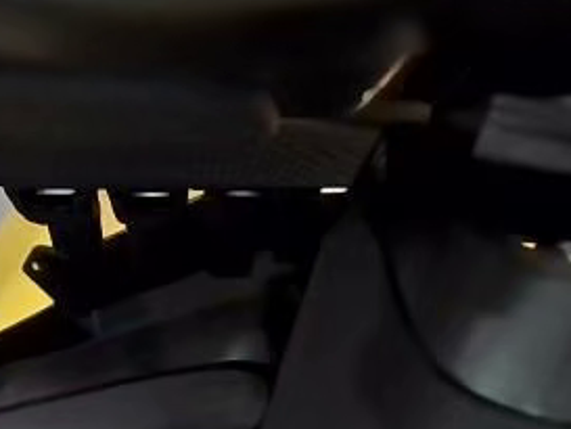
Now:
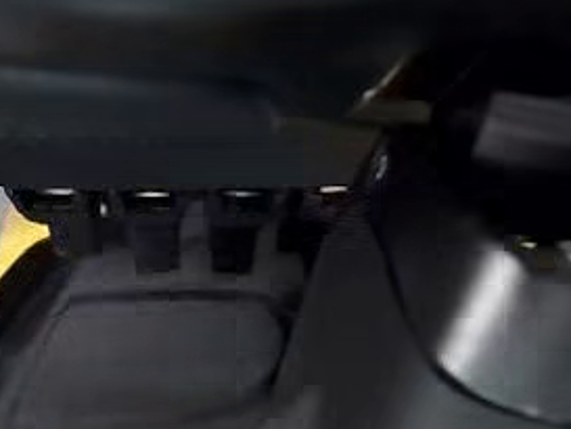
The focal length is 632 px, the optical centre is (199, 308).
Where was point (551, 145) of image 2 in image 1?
on the gripper
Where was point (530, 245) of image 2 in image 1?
on the gripper
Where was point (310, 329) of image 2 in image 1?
on the gripper
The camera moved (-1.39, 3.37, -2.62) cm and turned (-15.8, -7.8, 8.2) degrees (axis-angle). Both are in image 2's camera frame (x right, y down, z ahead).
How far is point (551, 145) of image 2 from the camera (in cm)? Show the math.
In image 1: it moves with the camera, so can't triangulate
Depth: about 5.8 cm
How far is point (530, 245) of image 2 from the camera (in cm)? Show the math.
In image 1: it moves with the camera, so can't triangulate
Depth: about 5.4 cm
